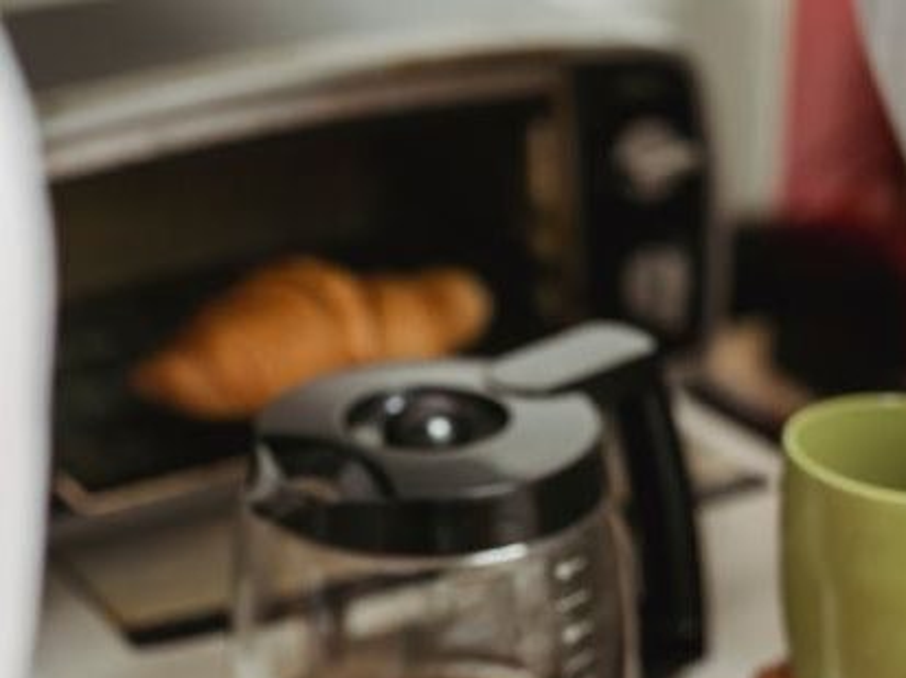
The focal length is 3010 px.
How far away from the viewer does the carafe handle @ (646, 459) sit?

109 centimetres

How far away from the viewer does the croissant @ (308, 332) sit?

129 centimetres

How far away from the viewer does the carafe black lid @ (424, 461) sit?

100 centimetres

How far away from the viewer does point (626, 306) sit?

134 centimetres

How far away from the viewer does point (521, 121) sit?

132 centimetres

